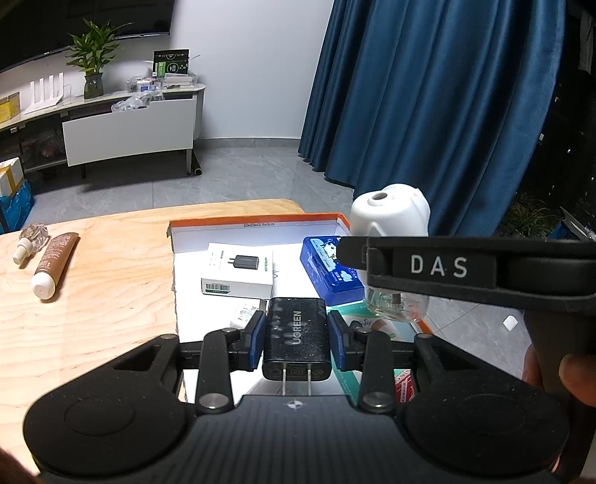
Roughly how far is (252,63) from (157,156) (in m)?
0.778

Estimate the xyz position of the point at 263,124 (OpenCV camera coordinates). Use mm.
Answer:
(-221, -836, 1634)

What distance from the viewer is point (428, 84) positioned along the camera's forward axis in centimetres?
84.0

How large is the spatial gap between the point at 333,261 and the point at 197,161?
1371mm

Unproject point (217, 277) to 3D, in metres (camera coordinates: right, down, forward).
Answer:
(-0.081, 0.023, 0.273)

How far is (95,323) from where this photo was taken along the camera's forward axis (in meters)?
0.224

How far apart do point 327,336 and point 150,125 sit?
1188mm

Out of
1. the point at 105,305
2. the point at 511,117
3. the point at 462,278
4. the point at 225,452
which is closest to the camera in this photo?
the point at 225,452

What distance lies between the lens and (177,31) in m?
1.012

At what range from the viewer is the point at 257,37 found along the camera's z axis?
120.7 cm

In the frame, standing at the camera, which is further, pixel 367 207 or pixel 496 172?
pixel 496 172

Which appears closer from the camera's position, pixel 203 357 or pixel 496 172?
pixel 203 357

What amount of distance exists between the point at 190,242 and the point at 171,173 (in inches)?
45.51

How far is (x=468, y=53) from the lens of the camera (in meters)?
0.685

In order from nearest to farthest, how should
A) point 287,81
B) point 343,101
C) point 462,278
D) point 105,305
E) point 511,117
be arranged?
1. point 462,278
2. point 105,305
3. point 511,117
4. point 343,101
5. point 287,81

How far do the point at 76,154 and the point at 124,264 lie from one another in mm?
1008

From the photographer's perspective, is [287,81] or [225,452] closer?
[225,452]

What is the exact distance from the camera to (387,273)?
0.096 metres

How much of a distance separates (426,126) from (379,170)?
13.52 inches

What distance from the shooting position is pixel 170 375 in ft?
0.247

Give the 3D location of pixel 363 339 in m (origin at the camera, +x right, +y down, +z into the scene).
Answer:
(0.026, 0.034, 0.106)

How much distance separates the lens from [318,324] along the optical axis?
0.455 ft

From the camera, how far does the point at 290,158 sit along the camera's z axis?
1.679 meters
